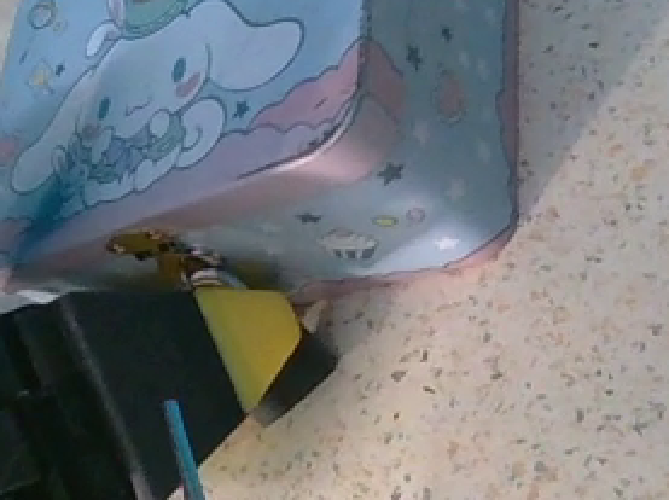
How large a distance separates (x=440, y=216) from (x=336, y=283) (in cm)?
5.3

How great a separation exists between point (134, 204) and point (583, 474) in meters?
0.133

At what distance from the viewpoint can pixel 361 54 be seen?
0.712 ft

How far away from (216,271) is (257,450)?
0.062 m

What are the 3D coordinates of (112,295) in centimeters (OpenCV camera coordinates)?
(-5.8, 1.2, 24.1)

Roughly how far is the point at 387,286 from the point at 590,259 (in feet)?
0.209

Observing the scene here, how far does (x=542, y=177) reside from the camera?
0.879 ft

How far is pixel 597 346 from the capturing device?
238 millimetres

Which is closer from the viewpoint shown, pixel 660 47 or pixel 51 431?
pixel 51 431

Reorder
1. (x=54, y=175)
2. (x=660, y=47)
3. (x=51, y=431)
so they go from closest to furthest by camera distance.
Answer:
(x=51, y=431) → (x=660, y=47) → (x=54, y=175)

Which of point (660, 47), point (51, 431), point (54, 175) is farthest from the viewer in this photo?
point (54, 175)

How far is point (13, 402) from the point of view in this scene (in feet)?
0.744

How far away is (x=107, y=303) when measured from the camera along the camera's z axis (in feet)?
0.788

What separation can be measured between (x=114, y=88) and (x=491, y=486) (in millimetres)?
158

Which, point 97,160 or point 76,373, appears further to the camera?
point 97,160

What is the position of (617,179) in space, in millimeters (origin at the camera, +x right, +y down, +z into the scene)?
(72, -18, 252)

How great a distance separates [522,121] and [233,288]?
0.315ft

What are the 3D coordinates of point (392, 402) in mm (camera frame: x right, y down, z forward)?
(16, 43, 270)

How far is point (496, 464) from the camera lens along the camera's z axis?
0.795 feet

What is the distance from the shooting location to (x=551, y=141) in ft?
0.887

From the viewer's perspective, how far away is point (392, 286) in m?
0.287

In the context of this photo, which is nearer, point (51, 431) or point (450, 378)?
point (51, 431)

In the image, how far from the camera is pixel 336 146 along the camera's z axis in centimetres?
21.4
